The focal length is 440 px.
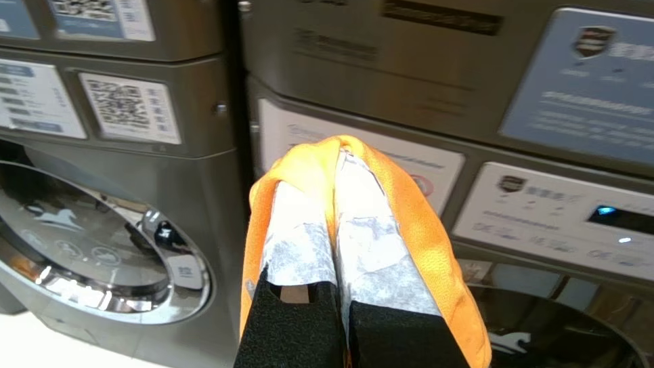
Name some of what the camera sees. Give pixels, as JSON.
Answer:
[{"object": "orange garment", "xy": [428, 223]}]

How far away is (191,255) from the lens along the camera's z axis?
27.48 inches

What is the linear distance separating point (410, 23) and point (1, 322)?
1.458m

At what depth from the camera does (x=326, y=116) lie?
394mm

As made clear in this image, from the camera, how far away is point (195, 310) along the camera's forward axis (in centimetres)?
84.6

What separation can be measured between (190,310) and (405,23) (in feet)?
2.377

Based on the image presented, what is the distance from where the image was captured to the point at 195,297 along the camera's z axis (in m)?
0.807

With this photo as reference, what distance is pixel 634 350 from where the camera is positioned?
1.868 ft

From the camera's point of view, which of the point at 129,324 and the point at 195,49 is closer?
the point at 195,49

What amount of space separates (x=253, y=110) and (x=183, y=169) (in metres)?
0.152

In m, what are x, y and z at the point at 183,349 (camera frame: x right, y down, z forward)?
(-0.351, 0.402, 1.046)

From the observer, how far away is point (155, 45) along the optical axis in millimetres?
401

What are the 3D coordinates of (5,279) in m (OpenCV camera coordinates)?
(-0.743, 0.221, 0.951)

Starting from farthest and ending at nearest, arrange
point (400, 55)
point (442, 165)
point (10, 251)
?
point (10, 251) → point (442, 165) → point (400, 55)

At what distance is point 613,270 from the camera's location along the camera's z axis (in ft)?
1.441

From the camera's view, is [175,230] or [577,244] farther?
[175,230]

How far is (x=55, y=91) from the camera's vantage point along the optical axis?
18.05 inches

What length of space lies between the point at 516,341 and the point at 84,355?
1.120 m
